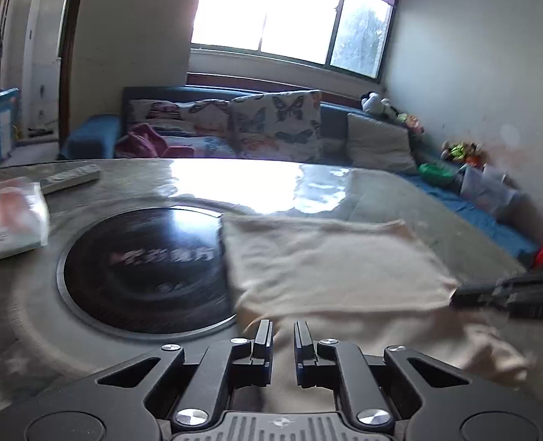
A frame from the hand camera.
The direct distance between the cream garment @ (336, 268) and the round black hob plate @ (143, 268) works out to 0.7 ft.
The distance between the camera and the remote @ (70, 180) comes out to 1.4 ft.
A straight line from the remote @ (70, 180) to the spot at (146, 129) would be 3.9 ft long.
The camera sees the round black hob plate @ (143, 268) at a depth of 1.0 ft.
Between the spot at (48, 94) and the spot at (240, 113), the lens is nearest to the spot at (240, 113).
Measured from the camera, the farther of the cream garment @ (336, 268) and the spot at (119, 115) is the spot at (119, 115).
